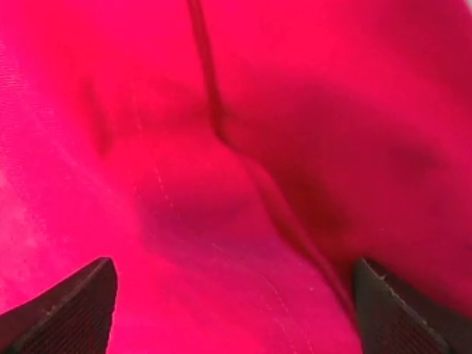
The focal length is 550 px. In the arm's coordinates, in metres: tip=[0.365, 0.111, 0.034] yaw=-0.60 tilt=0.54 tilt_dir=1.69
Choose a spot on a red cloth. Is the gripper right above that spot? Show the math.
Red cloth: pixel (207, 72)
Going straight down, the gripper lands at: (244, 253)
Offset right in the picture ≈ -0.012 m
Offset up in the picture ≈ 0.050 m
Picture right, in the arm's axes = (cos(yaw), sin(yaw)) = (cos(-0.60), sin(-0.60)) = (0.825, -0.565)
Picture up, in the arm's axes = (-sin(yaw), cos(yaw)) = (0.565, 0.825)
Move = offset right · picture right + offset up · picture up = -0.012 · (0.825, -0.565) + 0.050 · (0.565, 0.825) = (0.018, 0.048) m
Target = tip + move = (0.365, 0.111) + (0.018, 0.048) = (0.383, 0.159) m
Distance to move = √(0.018² + 0.048²) = 0.051 m
Lined up (within 0.02 m)? 0.051 ≥ 0.02, so no
